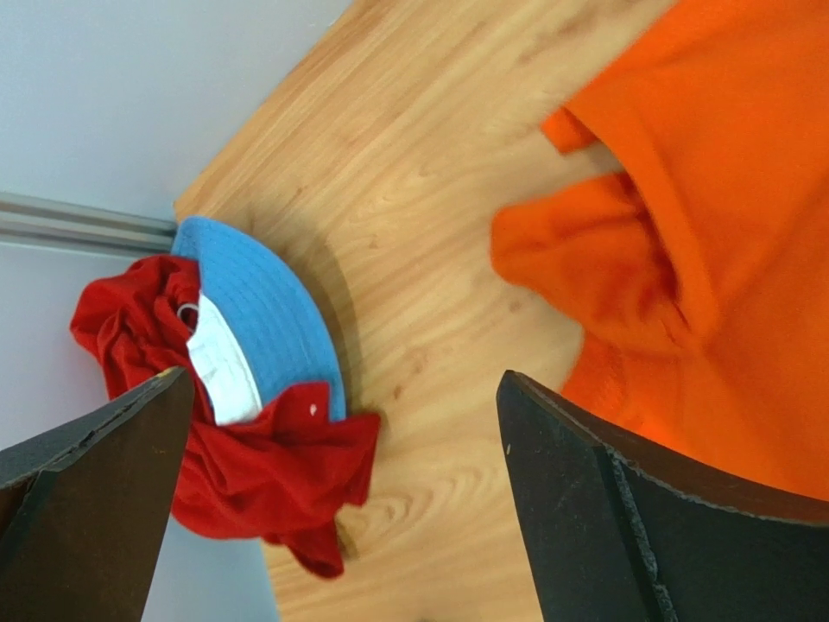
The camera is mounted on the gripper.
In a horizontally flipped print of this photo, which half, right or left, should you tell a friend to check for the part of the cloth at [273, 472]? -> right
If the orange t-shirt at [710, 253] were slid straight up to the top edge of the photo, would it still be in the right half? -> yes
